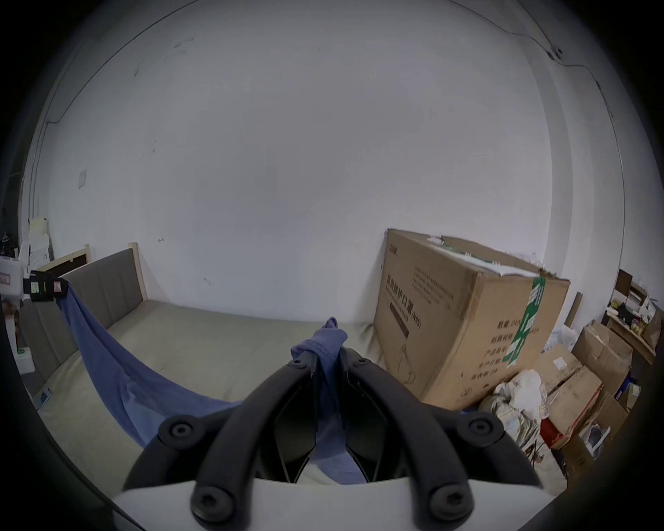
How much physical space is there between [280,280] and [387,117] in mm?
946

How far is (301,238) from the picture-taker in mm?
892

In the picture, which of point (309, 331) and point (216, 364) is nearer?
point (216, 364)

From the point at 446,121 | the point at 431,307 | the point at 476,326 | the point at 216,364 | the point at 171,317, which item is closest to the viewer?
the point at 476,326

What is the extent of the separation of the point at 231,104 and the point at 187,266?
89.4 cm

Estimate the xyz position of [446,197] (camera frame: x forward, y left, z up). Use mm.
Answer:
(843, -572, 344)

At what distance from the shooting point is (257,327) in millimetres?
890

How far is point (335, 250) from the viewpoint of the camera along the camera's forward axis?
0.91 metres

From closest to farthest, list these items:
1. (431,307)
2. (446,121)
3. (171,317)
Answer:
1. (431,307)
2. (446,121)
3. (171,317)

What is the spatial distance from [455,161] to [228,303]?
56.18 inches

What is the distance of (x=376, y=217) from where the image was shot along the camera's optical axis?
873 mm

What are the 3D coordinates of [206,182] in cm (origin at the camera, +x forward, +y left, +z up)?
(79.3, 62.7, 41.7)

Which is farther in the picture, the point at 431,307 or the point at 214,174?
the point at 214,174

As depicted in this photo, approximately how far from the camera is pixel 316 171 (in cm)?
80.5

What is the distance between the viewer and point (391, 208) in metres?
0.86

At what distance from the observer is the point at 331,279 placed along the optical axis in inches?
37.62

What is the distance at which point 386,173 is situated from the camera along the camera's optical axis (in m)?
0.81

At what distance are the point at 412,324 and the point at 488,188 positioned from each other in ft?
3.02

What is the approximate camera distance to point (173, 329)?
73.3 centimetres

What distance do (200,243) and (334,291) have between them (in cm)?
75.3

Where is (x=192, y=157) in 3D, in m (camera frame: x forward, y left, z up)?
(0.745, 0.724, 0.562)

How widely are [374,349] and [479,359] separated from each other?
496 mm

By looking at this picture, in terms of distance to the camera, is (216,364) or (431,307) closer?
(431,307)
